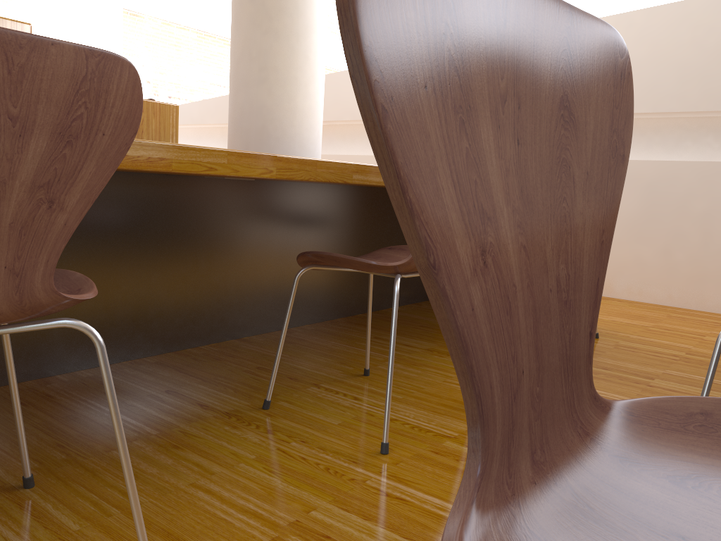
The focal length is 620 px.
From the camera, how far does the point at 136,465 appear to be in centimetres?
120

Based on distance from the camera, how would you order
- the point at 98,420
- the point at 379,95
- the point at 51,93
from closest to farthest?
the point at 379,95 → the point at 51,93 → the point at 98,420

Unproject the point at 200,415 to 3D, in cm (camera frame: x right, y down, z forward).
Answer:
(-38, 34, 147)

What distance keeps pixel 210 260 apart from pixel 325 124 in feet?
10.9

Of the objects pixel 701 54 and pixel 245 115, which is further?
pixel 701 54

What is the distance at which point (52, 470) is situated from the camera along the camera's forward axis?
115 cm

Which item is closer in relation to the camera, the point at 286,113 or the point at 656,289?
the point at 286,113

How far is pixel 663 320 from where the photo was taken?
9.91 feet

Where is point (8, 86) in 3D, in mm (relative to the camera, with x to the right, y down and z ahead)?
(-365, -190, 646)

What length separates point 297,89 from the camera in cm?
267

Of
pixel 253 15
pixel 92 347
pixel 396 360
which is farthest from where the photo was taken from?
pixel 253 15

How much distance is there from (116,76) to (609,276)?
133 inches

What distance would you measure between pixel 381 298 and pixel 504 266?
250 centimetres

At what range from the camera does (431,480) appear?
47.4 inches

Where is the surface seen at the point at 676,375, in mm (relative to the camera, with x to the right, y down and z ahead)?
(1038, 344, 2053)

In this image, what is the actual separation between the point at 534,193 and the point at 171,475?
3.24 ft

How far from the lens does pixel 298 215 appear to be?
236 cm

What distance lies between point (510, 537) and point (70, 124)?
64 cm

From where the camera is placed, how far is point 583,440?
1.40 feet

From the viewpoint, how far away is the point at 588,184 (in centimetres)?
47

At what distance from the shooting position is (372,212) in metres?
2.72

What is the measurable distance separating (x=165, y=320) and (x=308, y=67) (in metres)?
1.33

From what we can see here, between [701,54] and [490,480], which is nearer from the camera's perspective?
[490,480]
